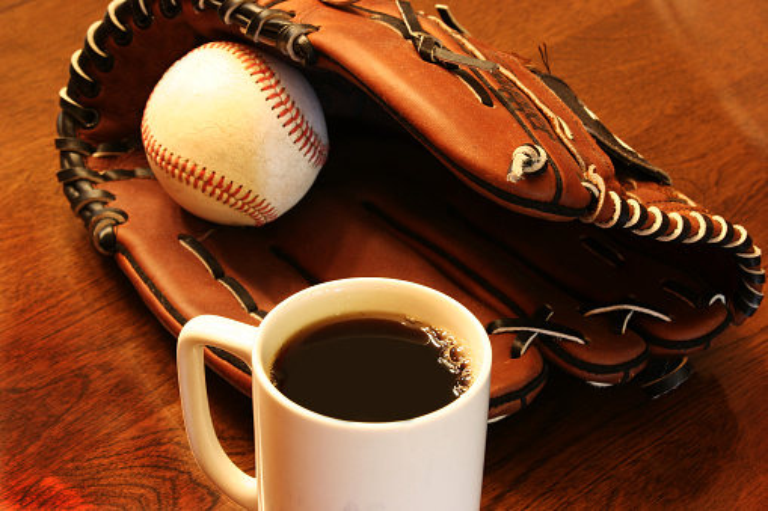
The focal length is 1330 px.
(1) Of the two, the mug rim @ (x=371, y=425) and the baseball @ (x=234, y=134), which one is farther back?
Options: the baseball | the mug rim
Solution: the baseball
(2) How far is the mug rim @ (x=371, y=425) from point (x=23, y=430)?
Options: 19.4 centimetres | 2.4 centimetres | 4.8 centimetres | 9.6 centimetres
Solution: 19.4 centimetres
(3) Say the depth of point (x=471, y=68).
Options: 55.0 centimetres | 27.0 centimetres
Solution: 55.0 centimetres
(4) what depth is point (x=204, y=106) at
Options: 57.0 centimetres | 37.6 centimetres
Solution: 57.0 centimetres
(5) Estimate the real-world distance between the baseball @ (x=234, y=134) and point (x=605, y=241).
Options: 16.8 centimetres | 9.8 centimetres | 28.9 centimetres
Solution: 16.8 centimetres
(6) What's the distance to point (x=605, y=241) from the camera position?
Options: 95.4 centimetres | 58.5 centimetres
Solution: 58.5 centimetres
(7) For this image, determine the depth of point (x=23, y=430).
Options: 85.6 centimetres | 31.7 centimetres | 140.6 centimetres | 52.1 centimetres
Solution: 52.1 centimetres
